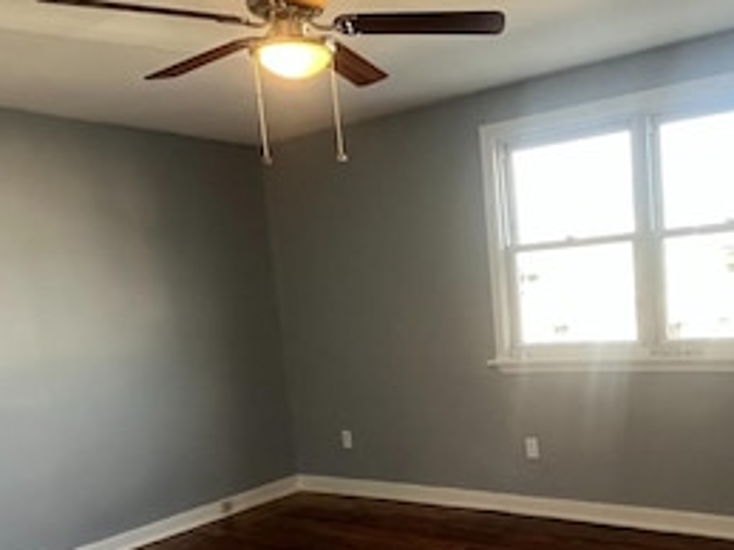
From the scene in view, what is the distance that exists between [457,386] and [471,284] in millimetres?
632

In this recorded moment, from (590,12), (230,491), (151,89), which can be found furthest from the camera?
(230,491)

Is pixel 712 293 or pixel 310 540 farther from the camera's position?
pixel 310 540

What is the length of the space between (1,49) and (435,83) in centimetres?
189

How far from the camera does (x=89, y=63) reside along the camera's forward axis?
3750 millimetres

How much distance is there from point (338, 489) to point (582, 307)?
2293 millimetres

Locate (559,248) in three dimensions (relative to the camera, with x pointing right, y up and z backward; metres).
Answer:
(1.08, 0.14, -4.14)

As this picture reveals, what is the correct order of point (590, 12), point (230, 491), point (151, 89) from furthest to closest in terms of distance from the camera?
point (230, 491), point (151, 89), point (590, 12)

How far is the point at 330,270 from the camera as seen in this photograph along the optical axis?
5265 millimetres

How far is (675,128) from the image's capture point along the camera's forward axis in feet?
12.0

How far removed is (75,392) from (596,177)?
3041 mm

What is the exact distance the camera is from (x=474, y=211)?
4455mm

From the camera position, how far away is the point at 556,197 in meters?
4.17

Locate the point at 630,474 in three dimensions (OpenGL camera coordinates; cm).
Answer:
(141, -107, -380)

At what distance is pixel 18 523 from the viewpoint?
4242 mm

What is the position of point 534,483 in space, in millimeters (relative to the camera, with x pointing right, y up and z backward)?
(983, -1217, -4246)

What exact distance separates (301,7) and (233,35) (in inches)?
38.4

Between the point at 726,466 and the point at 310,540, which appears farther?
the point at 310,540

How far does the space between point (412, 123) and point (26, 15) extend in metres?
2.12

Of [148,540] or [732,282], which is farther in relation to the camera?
[148,540]

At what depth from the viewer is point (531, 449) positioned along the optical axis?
4256 millimetres

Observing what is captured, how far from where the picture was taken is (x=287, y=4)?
258 cm

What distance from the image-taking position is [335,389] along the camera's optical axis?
17.4 feet
